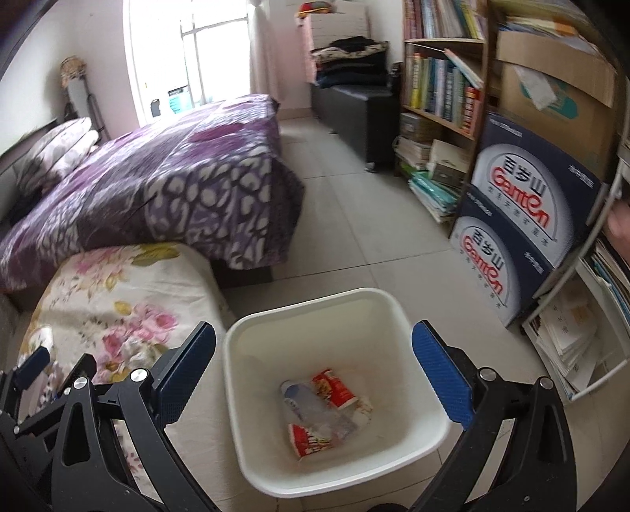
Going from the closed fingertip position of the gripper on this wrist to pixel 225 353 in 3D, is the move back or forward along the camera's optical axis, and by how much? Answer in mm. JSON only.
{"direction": "forward", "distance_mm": 126}

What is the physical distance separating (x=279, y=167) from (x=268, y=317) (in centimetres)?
33.2

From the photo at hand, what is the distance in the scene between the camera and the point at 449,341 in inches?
20.20

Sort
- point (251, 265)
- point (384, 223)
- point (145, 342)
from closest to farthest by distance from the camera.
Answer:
point (145, 342) → point (251, 265) → point (384, 223)

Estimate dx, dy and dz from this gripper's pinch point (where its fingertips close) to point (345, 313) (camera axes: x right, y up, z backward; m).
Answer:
(0.040, -0.040, -0.193)

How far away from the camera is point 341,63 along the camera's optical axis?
1222 mm

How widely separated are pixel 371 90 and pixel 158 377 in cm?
138.6

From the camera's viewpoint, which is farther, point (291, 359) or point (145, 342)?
point (291, 359)

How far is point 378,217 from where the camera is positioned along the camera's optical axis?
2.854 feet

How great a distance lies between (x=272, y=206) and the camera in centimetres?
48.9

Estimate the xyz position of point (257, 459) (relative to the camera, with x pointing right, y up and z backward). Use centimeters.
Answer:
(-6.2, -21.9, -19.0)

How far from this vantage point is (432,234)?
790 mm

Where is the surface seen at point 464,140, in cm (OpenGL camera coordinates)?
(58.0, 45.7, -73.7)

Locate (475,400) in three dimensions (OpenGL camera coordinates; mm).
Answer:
(51, -46, -55)

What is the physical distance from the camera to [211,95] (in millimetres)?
1889

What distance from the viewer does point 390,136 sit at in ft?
3.17

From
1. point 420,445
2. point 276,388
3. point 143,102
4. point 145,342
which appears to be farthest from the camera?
point 143,102

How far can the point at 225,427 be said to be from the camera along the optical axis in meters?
0.20

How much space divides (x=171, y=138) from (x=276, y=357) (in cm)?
82.0

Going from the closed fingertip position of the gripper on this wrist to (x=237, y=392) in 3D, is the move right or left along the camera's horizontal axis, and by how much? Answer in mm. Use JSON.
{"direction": "left", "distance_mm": 87}

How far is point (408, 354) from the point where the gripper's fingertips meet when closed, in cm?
19.9

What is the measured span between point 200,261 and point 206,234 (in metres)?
0.06

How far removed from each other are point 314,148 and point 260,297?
110.7 centimetres

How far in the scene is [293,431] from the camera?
341 mm

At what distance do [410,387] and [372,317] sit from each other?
0.12m

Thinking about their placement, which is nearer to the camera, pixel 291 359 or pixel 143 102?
pixel 291 359

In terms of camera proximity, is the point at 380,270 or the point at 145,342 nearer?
the point at 145,342
